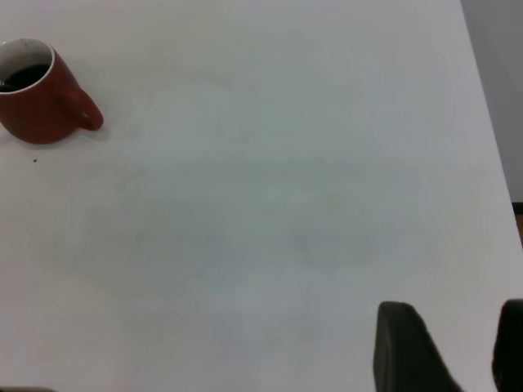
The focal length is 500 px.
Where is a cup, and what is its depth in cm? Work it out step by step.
Location: (37, 103)
Edge pixels: (51, 46), (51, 142)
Apparent size = 142 - 46 = 96 px
Physical size: about 10.9 cm
Depth = focal length * physical size / apparent size = 500 * 10.9 / 96 = 56.8 cm
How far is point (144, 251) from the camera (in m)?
0.51
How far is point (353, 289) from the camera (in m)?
0.49
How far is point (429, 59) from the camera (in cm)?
63.9
